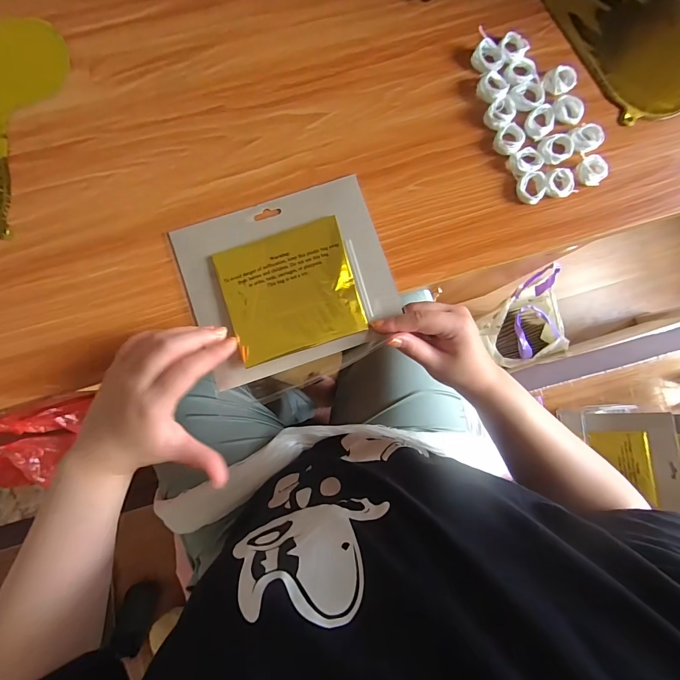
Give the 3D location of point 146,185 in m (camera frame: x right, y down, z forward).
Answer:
(-0.192, -0.152, 0.349)

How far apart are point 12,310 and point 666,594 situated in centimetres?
52.0

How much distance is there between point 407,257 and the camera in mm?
357

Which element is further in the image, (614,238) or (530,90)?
(614,238)

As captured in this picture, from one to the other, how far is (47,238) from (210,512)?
384 millimetres

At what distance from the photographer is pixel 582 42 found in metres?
0.40

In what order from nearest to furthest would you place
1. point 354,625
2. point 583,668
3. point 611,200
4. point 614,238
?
point 583,668 < point 354,625 < point 611,200 < point 614,238

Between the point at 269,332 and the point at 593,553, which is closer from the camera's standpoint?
the point at 593,553

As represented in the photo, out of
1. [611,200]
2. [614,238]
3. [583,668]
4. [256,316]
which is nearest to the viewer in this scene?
[583,668]

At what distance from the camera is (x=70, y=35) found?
14.09 inches

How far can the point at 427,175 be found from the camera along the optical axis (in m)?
0.36

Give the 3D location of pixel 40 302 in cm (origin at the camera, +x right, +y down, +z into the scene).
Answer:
(-28.2, -3.5, 32.8)

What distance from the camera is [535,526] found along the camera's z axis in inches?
9.15

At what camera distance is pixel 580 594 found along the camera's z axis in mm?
189

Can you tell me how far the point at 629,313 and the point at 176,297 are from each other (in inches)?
52.52

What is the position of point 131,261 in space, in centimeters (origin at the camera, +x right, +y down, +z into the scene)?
(-20.3, -7.6, 34.2)

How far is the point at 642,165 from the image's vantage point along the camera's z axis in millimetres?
374

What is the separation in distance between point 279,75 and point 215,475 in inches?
15.35

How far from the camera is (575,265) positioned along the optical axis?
1161mm

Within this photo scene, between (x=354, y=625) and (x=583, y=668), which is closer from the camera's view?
(x=583, y=668)

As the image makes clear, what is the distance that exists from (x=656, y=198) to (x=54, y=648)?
68.4 centimetres

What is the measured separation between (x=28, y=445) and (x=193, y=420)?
218 mm

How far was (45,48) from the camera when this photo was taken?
353 mm
